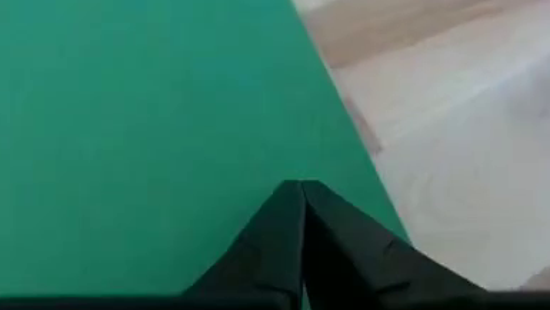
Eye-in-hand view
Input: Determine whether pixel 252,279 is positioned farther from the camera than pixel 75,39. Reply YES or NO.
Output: NO
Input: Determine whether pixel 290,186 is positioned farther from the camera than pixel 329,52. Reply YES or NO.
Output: NO
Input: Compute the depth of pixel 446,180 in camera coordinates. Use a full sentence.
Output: The camera sees pixel 446,180 at a depth of 11.8 cm.
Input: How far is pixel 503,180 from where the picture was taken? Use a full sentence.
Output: In this image, the depth of pixel 503,180 is roughly 12.0 cm.
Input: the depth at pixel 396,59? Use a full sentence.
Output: Looking through the camera, pixel 396,59 is about 12.6 cm away.
